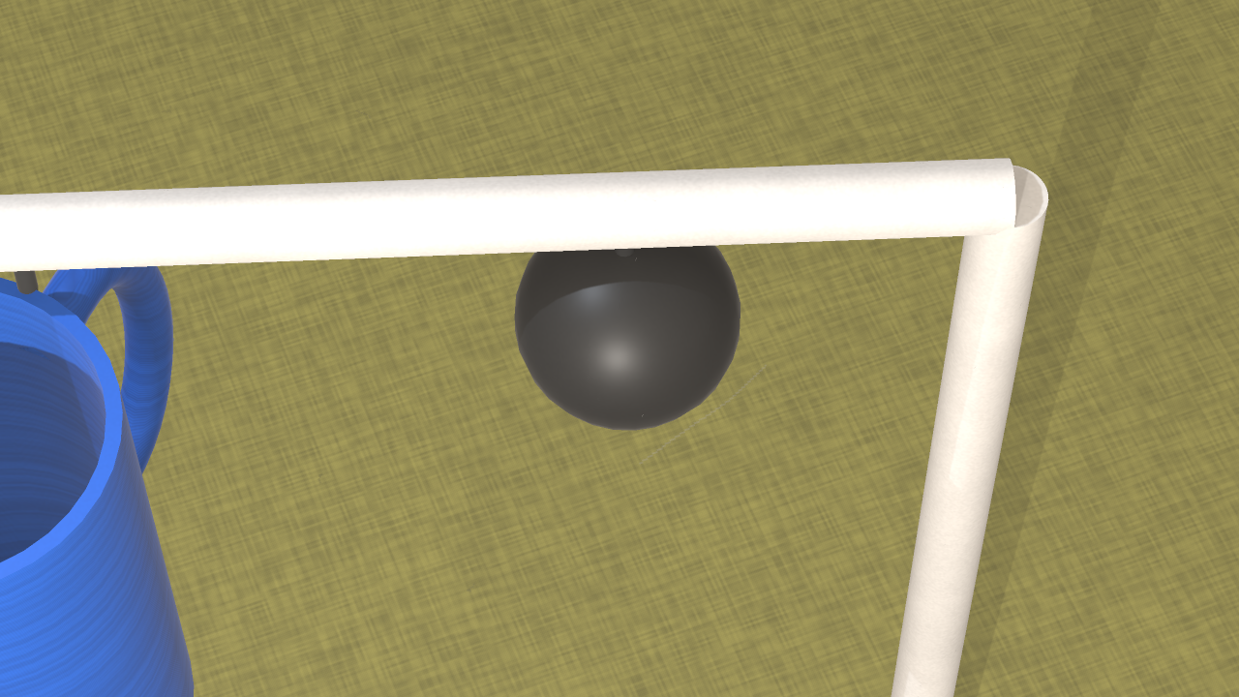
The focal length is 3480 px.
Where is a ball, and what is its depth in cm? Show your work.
Location: (628, 331)
Edges: (518, 343), (739, 335)
Apparent size = √((739 − 518)² + (343 − 335)²) = 221 px
Actual size ≈ 4.1 cm
Distance = focal length × actual size / apparent size = 3480 × 4.1 / 221 = 64.6 cm
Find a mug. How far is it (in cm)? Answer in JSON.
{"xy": [106, 548], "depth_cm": 63.2}
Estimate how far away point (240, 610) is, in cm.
102.2
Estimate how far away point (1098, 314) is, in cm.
108.2
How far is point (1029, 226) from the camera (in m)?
0.630
